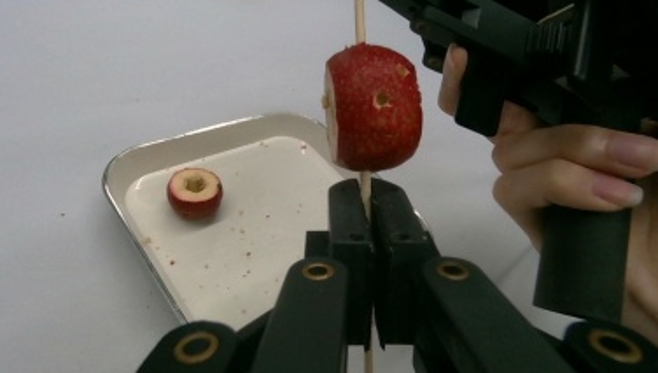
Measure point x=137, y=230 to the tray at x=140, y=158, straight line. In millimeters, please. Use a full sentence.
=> In the real scene, point x=137, y=230 and the tray at x=140, y=158 are separated by 45 millimeters, point to point.
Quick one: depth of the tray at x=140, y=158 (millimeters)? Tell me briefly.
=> The tray at x=140, y=158 is at a depth of 216 millimeters.
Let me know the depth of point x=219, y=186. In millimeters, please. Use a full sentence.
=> In this image, the depth of point x=219, y=186 is roughly 209 millimeters.
